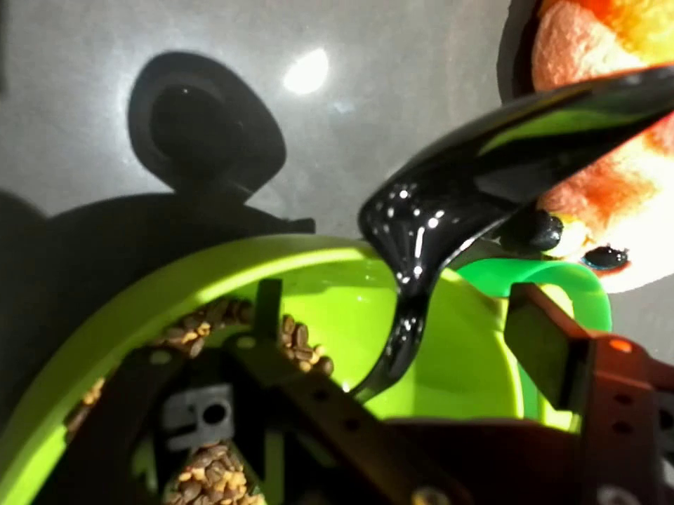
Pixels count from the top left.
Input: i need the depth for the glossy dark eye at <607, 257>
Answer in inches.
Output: I'd estimate 10.6 in.
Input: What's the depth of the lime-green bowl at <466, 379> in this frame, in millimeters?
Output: 211 mm or so.
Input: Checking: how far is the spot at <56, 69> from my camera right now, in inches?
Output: Depth: 6.4 in.
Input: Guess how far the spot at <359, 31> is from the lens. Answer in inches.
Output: The depth is 8.6 in.
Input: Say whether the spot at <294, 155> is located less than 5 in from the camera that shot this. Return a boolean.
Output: False
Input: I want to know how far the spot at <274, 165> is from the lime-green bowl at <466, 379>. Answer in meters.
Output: My estimate is 0.117 m.
